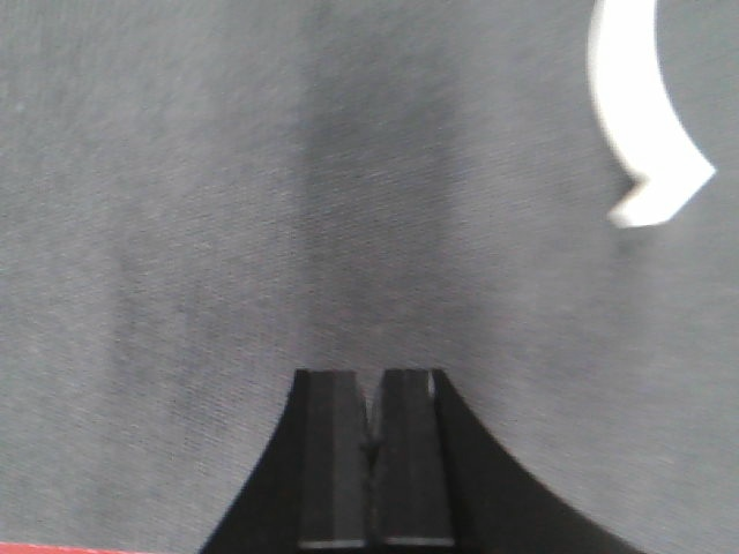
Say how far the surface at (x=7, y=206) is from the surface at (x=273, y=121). They're about 9.7 cm apart.
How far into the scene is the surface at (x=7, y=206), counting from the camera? Estimated at 19.9 cm.
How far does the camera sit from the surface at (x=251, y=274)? The depth is 19.4 cm.
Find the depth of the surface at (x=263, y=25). 19.4 cm.
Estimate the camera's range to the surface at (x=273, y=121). It's about 19.4 cm away.
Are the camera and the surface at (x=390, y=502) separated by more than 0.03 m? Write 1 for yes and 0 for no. 1
